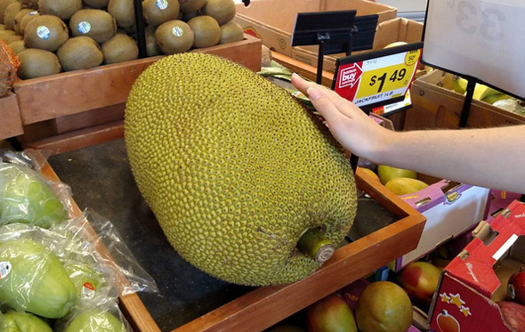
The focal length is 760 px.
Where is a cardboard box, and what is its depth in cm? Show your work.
Location: (379, 42)
Opposite edges: (293, 58), (422, 26)
Size in the image = sqrt((422 - 293)^2 + (58 - 26)^2) = 133 px
Physical size ≈ 34.3 cm
Depth = focal length * physical size / size in the image = 760 * 34.3 / 133 = 196.0 cm
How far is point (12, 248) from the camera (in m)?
0.930
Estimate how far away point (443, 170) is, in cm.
97.3
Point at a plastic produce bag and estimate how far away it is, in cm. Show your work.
Location: (105, 252)
Opposite edges: (68, 221), (155, 292)
Size in the image = sqrt((155 - 68)^2 + (292 - 221)^2) = 112 px
Physical size ≈ 15.3 cm
Depth = focal length * physical size / size in the image = 760 * 15.3 / 112 = 103.8 cm
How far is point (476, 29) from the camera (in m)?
1.311
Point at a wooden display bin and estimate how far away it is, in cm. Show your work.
Location: (301, 290)
Opposite edges: (135, 330), (421, 231)
Size in the image = sqrt((421 - 135)^2 + (330 - 231)^2) = 303 px
Physical size ≈ 42.1 cm
Depth = focal length * physical size / size in the image = 760 * 42.1 / 303 = 105.6 cm
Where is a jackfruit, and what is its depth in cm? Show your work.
Location: (235, 168)
Opposite edges: (144, 72), (319, 266)
Size in the image = sqrt((319 - 144)^2 + (266 - 72)^2) = 261 px
Physical size ≈ 33.8 cm
Depth = focal length * physical size / size in the image = 760 * 33.8 / 261 = 98.4 cm
